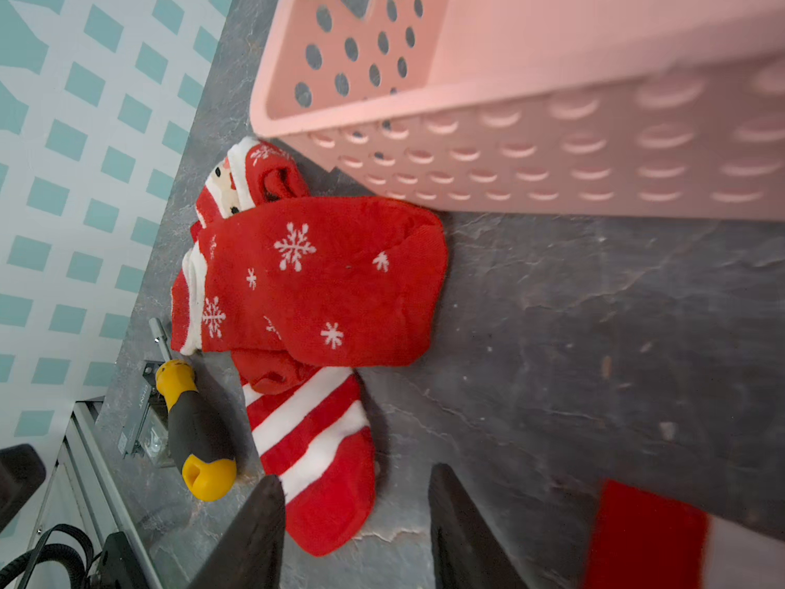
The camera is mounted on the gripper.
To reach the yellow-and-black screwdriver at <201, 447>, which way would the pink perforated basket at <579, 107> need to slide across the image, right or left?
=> left
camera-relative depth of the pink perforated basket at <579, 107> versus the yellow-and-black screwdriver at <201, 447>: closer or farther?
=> closer
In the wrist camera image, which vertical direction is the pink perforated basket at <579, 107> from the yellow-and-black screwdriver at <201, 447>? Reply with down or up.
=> up
